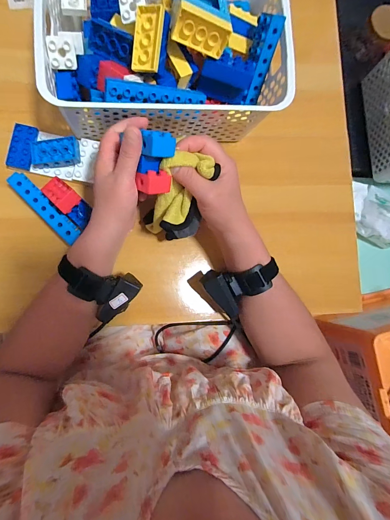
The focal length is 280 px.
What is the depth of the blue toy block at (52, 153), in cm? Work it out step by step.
Endpoints: (31, 154), (79, 150)
Actual size ≈ 6.8 cm
Size in the image = √((79 − 31)² + (154 − 150)²) = 48 px
Depth = focal length × actual size ÷ size in the image = 280 × 6.8 ÷ 48 = 39.7 cm
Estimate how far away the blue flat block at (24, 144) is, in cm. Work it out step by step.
Endpoints: (27, 125), (16, 169)
Actual size ≈ 6.5 cm
Size in the image = √((27 − 16)² + (169 − 125)²) = 45 px
Depth = focal length × actual size ÷ size in the image = 280 × 6.5 ÷ 45 = 40.4 cm
